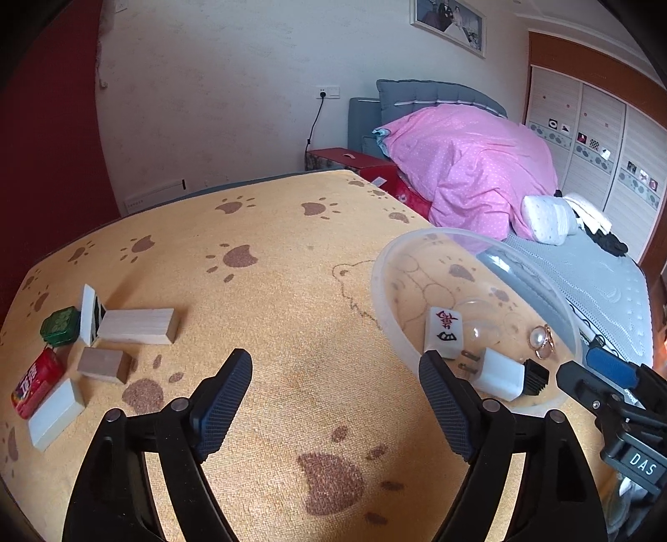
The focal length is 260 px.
the spot at <412, 112> z-depth: 135.4 centimeters
the spot at <347, 382> z-depth: 17.2 centimeters
the spot at <302, 86> z-depth: 119.9 centimeters
